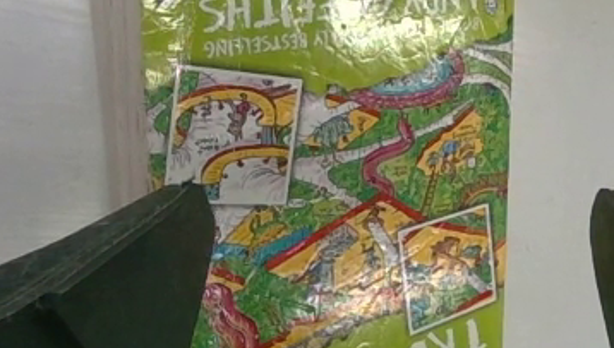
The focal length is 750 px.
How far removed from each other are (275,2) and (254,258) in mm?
75

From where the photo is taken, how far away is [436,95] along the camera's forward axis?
24.4 cm

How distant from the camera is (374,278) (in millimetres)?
246

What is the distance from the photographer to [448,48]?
244mm

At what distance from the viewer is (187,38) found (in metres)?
0.207

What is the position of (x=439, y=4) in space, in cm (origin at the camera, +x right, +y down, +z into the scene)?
(4.4, -5.6, 23.9)

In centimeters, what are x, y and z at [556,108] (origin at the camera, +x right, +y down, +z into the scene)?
(11.3, -2.9, 32.3)

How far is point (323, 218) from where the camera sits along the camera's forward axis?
23.5 cm

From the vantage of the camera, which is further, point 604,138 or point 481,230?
point 604,138

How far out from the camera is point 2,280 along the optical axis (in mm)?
102

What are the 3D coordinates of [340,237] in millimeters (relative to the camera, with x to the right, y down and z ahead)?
(11, 20, 238)

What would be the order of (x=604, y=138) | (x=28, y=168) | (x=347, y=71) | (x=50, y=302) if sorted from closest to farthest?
(x=50, y=302) < (x=347, y=71) < (x=28, y=168) < (x=604, y=138)

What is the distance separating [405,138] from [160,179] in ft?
0.261

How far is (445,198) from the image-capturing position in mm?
253

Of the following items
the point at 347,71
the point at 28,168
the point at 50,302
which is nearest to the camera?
the point at 50,302

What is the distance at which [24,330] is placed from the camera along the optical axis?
90 millimetres

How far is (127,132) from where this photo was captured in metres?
0.223

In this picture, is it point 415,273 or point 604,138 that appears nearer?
point 415,273

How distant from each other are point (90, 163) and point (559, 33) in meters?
0.200

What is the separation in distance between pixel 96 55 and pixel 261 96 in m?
0.065

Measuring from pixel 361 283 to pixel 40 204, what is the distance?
0.106m

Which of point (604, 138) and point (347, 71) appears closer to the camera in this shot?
point (347, 71)

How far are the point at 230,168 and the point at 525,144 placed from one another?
0.511 feet
